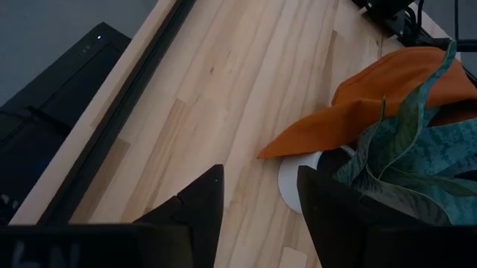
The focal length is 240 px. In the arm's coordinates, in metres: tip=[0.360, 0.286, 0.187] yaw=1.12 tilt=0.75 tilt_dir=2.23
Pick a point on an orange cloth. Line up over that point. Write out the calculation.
Orange cloth: pixel (329, 129)
Spot straight below the gripper: (185, 199)
Gap right in the image ≈ 0.142 m
Gap up in the image ≈ 0.076 m
Image right, in the arm's axes = (cos(yaw), sin(yaw)) = (cos(1.12), sin(1.12)) = (0.436, 0.900)
Image up, in the arm's axes = (-sin(yaw), cos(yaw)) = (-0.900, 0.436)
Move = gap right × image right + gap up × image up = 0.142 × (0.436, 0.900) + 0.076 × (-0.900, 0.436) = (-0.006, 0.161) m
Goal = tip + move = (0.360, 0.286) + (-0.006, 0.161) = (0.354, 0.447) m
Length of the move = √((-0.006)² + 0.161²) = 0.161 m
Lined up to begin with (within 0.02 m)? 0.161 ≥ 0.02, so no
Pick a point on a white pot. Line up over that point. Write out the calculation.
White pot: pixel (308, 159)
Spot straight below the gripper: (185, 199)
Gap right in the image ≈ 0.135 m
Gap up in the image ≈ 0.047 m
Image right, in the arm's axes = (cos(yaw), sin(yaw)) = (cos(1.12), sin(1.12)) = (0.436, 0.900)
Image up, in the arm's axes = (-sin(yaw), cos(yaw)) = (-0.900, 0.436)
Move = gap right × image right + gap up × image up = 0.135 × (0.436, 0.900) + 0.047 × (-0.900, 0.436) = (0.017, 0.142) m
Goal = tip + move = (0.360, 0.286) + (0.017, 0.142) = (0.377, 0.428) m
Length of the move = √(0.017² + 0.142²) = 0.143 m
Lined up to begin with (within 0.02 m)? 0.143 ≥ 0.02, so no
